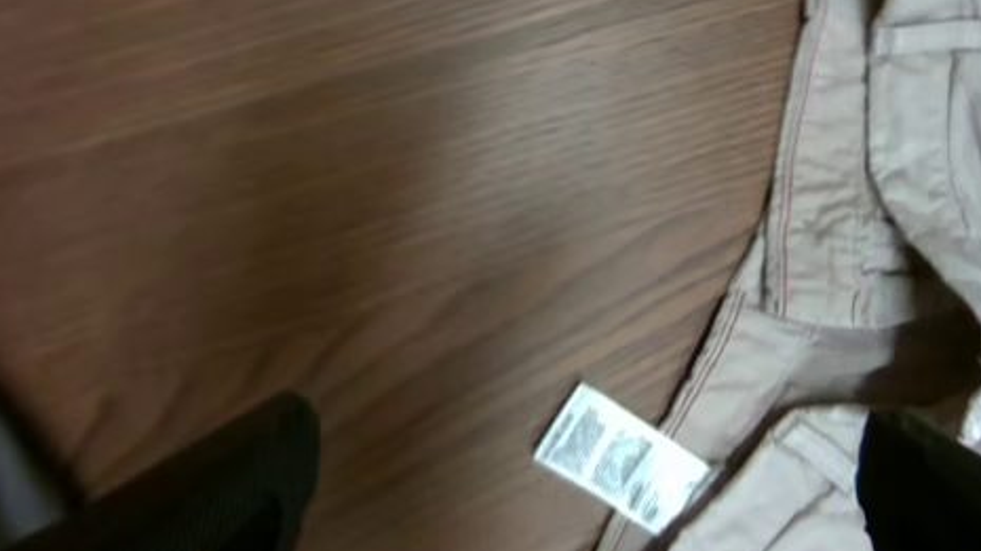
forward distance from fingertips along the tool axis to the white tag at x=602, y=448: 0.142 m.
